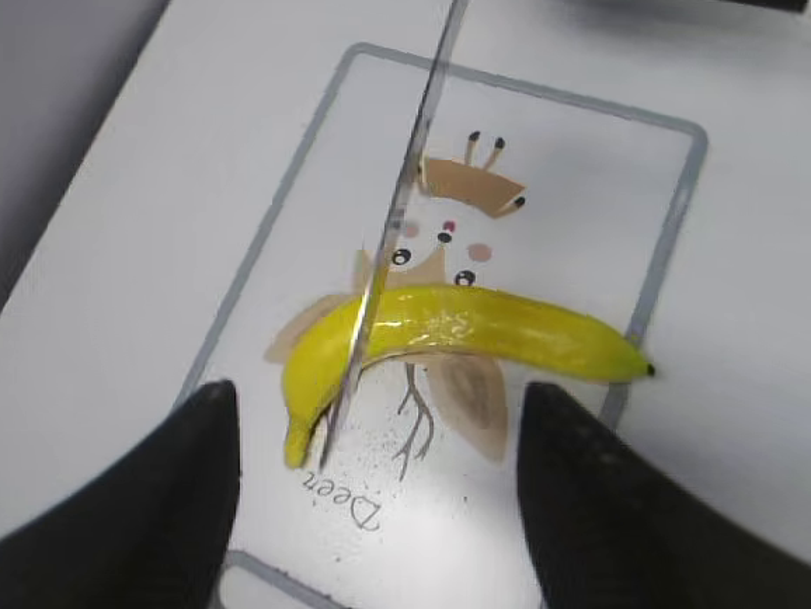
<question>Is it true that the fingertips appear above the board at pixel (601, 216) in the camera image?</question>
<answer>No</answer>
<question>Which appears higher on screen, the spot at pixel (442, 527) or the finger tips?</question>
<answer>The finger tips</answer>
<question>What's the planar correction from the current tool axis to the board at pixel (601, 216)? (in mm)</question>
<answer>Right by 122 mm and down by 39 mm</answer>
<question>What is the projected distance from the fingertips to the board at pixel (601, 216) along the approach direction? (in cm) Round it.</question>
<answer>25 cm</answer>
